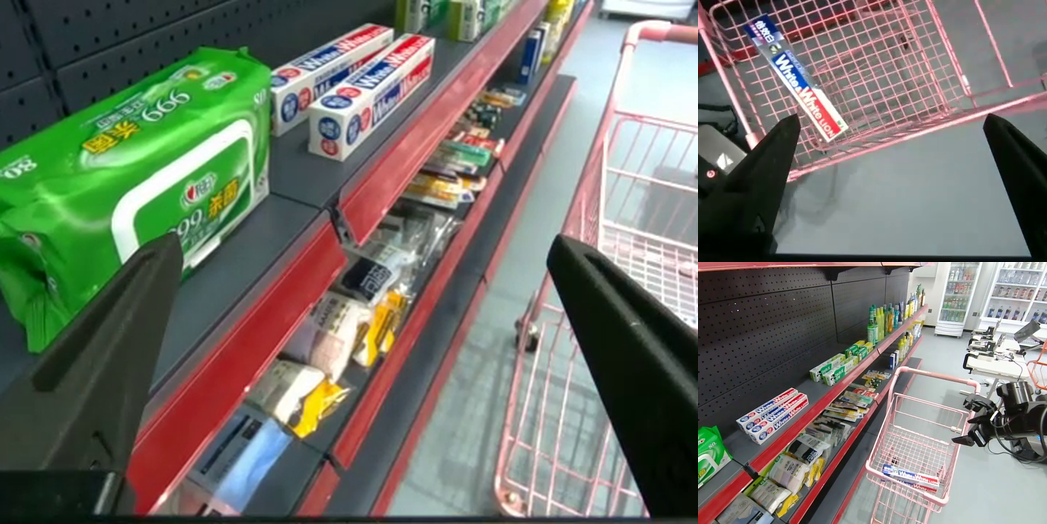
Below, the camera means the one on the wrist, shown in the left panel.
The distance from the camera to the green wipes pack seen at (x=116, y=174) is 23.3 cm.
The green wipes pack seen at (x=116, y=174) and point (x=490, y=491) sit about 115.6 cm from each other.
The depth of point (x=490, y=491) is 112.8 cm.
Point (x=282, y=97) has a depth from the camera of 43.5 cm.
Comparing point (x=318, y=216) and point (x=132, y=389), the more distant object is point (x=318, y=216).
Comparing how far point (x=536, y=153) and point (x=45, y=251) are from the camera, the farther is point (x=536, y=153).
The photo places point (x=499, y=218) at a depth of 159.6 cm.
